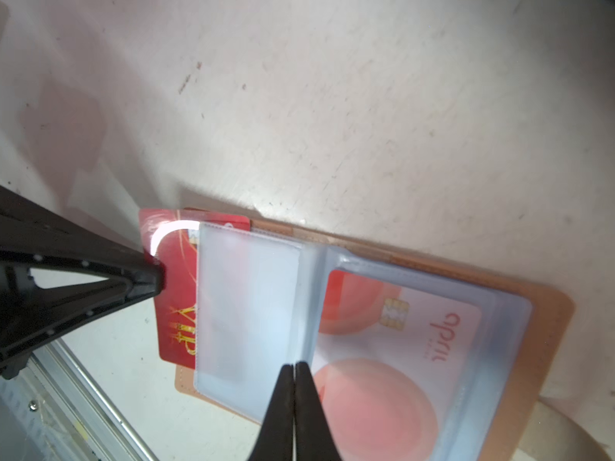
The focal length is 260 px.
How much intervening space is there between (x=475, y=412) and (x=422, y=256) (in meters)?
0.058

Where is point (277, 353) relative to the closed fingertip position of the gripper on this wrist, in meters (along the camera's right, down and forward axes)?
(-0.009, 0.005, 0.029)

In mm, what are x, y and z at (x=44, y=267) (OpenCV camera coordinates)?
(-107, 14, 99)

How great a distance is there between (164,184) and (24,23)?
128 mm

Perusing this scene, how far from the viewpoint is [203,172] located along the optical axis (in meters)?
0.125

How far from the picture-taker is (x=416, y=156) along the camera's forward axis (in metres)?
0.096

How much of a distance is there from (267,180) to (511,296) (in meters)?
0.100

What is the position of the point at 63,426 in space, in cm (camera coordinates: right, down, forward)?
(-21.4, 16.1, 21.6)

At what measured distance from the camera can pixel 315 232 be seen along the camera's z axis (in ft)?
0.373

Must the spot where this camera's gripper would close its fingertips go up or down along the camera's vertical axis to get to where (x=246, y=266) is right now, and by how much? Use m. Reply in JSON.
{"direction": "up", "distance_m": 0.035}

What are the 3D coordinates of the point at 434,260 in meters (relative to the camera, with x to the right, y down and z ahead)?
(0.048, 0.011, 0.102)

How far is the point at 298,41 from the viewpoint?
99 millimetres

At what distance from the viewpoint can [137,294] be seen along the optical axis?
127 mm

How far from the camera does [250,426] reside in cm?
15.1

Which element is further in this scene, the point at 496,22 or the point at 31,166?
the point at 31,166

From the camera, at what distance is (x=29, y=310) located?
0.377 feet

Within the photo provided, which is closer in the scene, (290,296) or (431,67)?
(431,67)

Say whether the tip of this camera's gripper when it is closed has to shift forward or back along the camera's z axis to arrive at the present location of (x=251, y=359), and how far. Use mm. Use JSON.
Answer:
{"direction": "forward", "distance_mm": 34}

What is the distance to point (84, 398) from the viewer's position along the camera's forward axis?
0.661ft

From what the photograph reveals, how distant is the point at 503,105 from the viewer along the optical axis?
0.281 ft

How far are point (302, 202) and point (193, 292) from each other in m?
0.072

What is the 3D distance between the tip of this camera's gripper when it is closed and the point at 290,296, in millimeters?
31

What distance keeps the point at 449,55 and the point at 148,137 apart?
137 millimetres

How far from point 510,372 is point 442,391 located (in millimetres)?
24

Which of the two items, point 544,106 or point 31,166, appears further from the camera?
point 31,166
